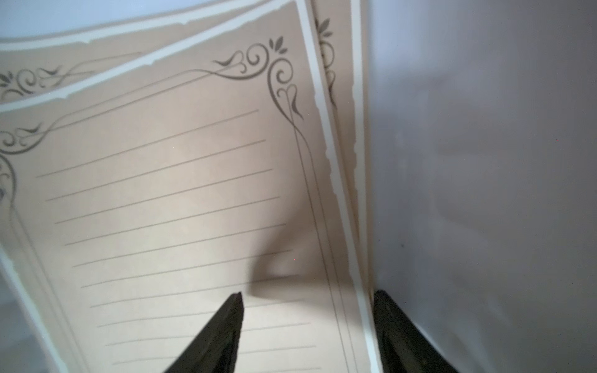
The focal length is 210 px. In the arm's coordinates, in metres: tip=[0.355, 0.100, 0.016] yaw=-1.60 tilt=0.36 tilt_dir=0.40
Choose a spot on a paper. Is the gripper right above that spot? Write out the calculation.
Paper: pixel (171, 204)
Where the gripper would land: (304, 300)
Offset right in the image ≈ -0.064 m
Offset up in the image ≈ 0.041 m
Image right, in the arm's axes = (cos(yaw), sin(yaw)) = (cos(-1.60), sin(-1.60)) = (-0.029, -1.000)
Image up, in the arm's axes = (-sin(yaw), cos(yaw)) = (1.000, -0.029)
Move = offset right × image right + offset up × image up = -0.064 × (-0.029, -1.000) + 0.041 × (1.000, -0.029) = (0.043, 0.063) m
Target = tip + move = (0.355, 0.100) + (0.043, 0.063) = (0.398, 0.163) m
Length of the move = √(0.043² + 0.063²) = 0.076 m
Lined up (within 0.02 m)? 0.076 ≥ 0.02, so no
